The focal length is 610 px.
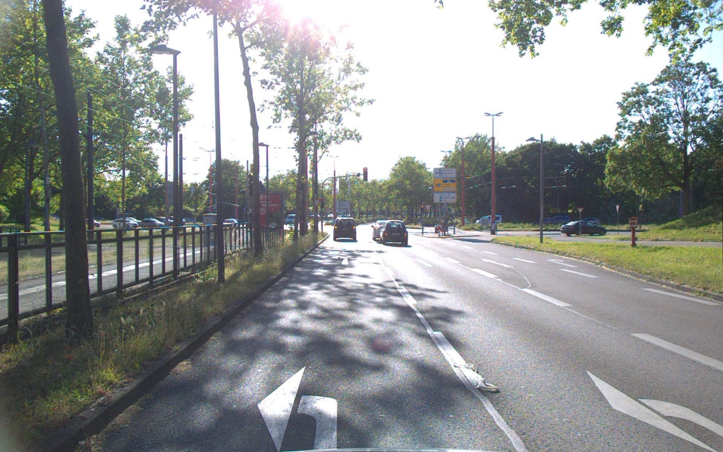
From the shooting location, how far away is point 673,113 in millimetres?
41321

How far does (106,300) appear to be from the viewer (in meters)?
8.29

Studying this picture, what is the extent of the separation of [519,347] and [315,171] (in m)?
44.4

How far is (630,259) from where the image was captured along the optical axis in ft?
67.9

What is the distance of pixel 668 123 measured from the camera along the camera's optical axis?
41.1m

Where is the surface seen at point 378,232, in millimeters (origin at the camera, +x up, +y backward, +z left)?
(-704, -45166, -796)

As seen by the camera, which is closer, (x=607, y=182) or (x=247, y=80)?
(x=247, y=80)

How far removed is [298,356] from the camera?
687cm

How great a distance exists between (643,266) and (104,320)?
16.6 metres

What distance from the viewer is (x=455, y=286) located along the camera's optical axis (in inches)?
576

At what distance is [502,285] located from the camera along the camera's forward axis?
1514 centimetres

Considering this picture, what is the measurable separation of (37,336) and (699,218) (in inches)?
1497

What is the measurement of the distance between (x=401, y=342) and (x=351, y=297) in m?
4.53

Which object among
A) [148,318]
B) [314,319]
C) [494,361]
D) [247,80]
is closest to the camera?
[494,361]

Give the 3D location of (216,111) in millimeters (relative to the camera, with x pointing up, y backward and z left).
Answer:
(2171, -12517, 3103)

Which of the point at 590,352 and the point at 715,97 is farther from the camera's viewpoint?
the point at 715,97

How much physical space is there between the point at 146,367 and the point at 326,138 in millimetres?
44453

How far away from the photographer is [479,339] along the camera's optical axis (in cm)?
811

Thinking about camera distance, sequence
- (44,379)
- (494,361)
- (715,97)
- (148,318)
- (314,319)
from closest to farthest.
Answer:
(44,379)
(494,361)
(148,318)
(314,319)
(715,97)

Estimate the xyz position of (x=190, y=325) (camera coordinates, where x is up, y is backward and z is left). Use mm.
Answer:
(-1195, -7395, 2147)

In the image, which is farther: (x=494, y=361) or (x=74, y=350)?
(x=494, y=361)

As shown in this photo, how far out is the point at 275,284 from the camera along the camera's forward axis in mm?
13983

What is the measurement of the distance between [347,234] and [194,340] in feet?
124
